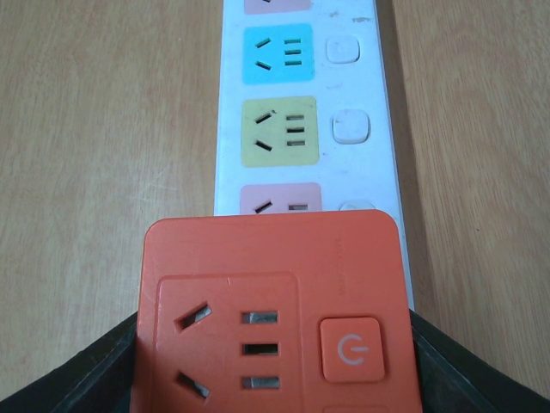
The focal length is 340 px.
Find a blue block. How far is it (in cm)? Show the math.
Location: (278, 53)
Opposite edges: (243, 56), (313, 52)
Apparent span = √((313 − 243)² + (56 − 52)²) = 70 px
Physical span ≈ 3.3 cm
Depth = focal length × physical span ÷ apparent span = 340 × 3.3 ÷ 70 = 16.0 cm
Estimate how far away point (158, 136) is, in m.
0.191
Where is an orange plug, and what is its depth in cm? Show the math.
Location: (276, 313)
Opposite edges: (138, 311), (407, 311)
Apparent span = 407 − 138 = 269 px
Physical span ≈ 5.7 cm
Depth = focal length × physical span ÷ apparent span = 340 × 5.7 ÷ 269 = 7.2 cm
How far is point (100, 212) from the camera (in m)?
0.181
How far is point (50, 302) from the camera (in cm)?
17.0
